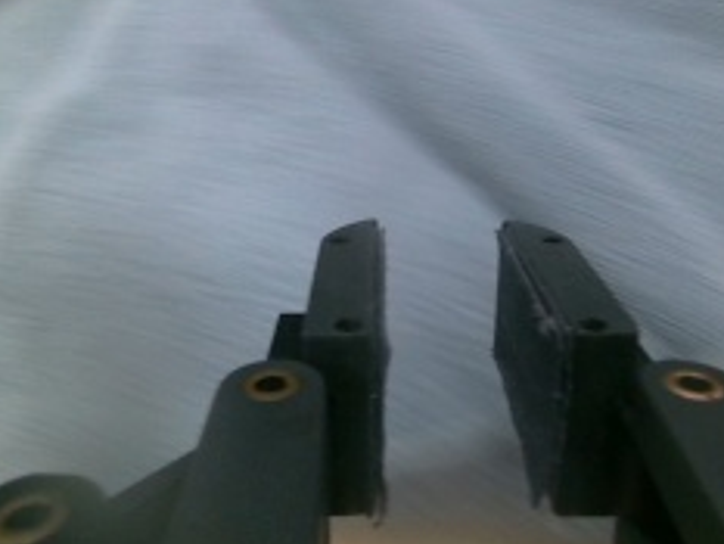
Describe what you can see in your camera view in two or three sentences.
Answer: Two dark gripper fingers reach up from the bottom of the view, attached to dark links with brass-coloured rings. Behind them, a pale bluish-grey fabric with soft folds fills most of the picture. A small strip of tan shows at the bottom edge, and the image is slightly blurry.
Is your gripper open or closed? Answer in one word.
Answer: Open
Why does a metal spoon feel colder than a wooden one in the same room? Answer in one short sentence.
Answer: Metal conducts heat away from your hand faster than wood does.
Which of the point at column 691, row 169 and the point at column 396, row 54 is at the front, depth-wise?
Answer: the point at column 691, row 169
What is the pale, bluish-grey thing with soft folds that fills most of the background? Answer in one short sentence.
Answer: It is a piece of fabric.
